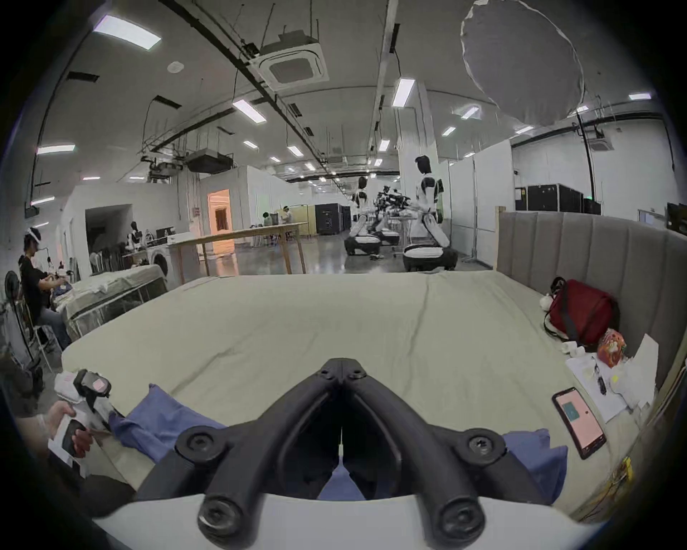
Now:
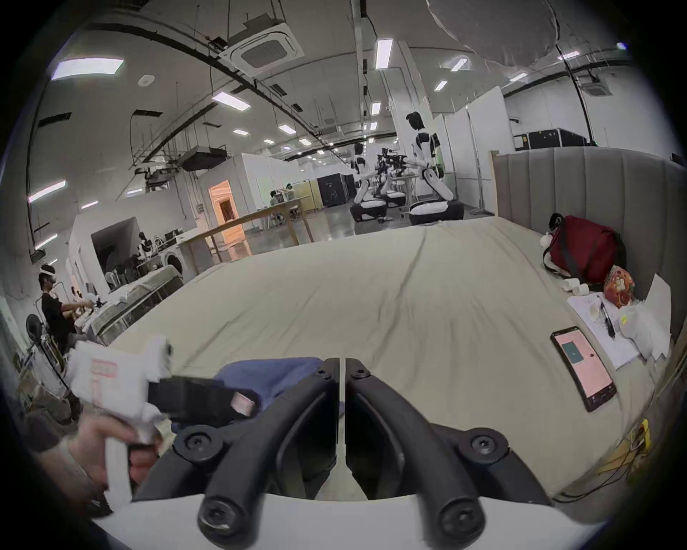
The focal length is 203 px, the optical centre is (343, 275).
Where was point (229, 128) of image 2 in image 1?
[240, 138]
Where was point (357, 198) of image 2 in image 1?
[353, 232]
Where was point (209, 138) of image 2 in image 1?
[220, 143]
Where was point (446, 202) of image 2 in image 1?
[441, 248]
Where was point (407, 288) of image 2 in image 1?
[417, 343]
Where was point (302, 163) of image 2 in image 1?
[302, 187]
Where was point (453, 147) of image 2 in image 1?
[453, 194]
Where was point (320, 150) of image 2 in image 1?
[322, 178]
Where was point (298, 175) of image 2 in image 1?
[296, 198]
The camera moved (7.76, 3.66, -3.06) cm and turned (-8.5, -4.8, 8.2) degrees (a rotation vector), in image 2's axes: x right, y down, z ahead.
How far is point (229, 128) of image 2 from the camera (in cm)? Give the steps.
In image 1: (240, 138)
Lens distortion: too large to triangulate
Depth: about 613.1 cm
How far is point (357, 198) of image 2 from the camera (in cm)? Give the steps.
In image 1: (353, 232)
Lens distortion: small
Without the rotation = (353, 232) rotated by (8.5, 4.8, -8.2) degrees = (362, 197)
Shift in x = 362 - 357 = 5 px, too small to triangulate
Depth: about 379.6 cm
